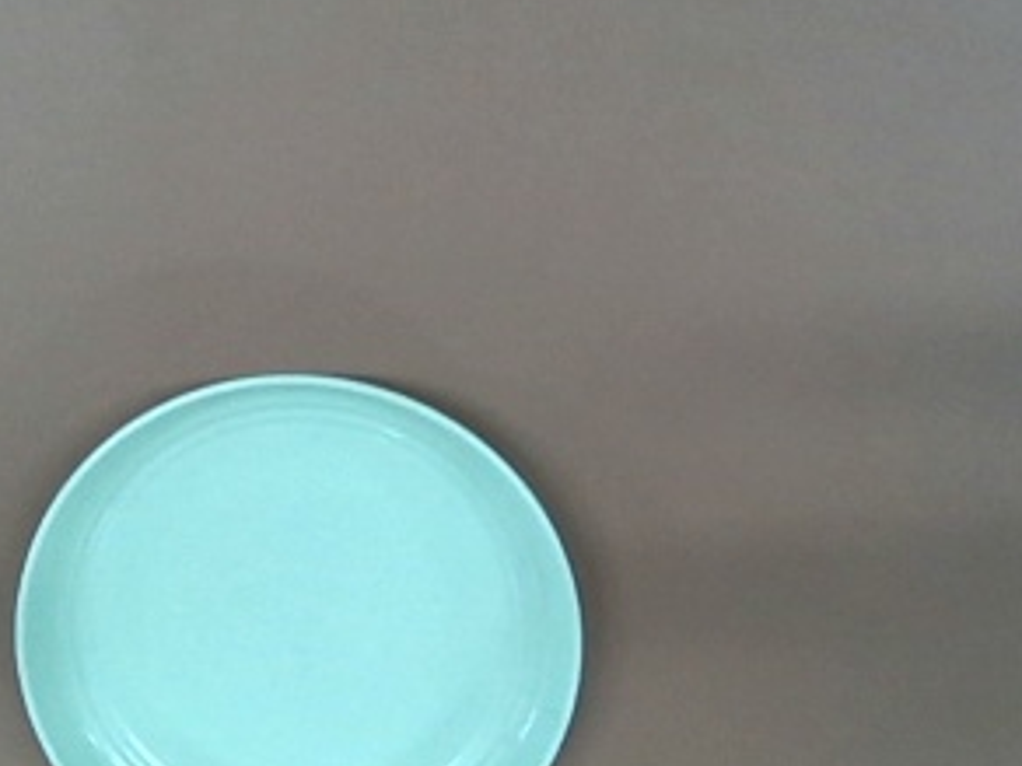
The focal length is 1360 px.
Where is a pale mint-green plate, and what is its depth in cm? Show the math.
Pixel: (302, 638)
Edge pixels: (19, 638), (579, 638)
Size in pixels = 579 - 19 = 560 px
Actual size ≈ 19.8 cm
Depth = focal length × actual size / size in pixels = 1360 × 19.8 / 560 = 48.1 cm
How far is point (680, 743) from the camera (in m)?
0.503
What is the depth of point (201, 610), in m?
0.492
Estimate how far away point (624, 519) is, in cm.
48.5
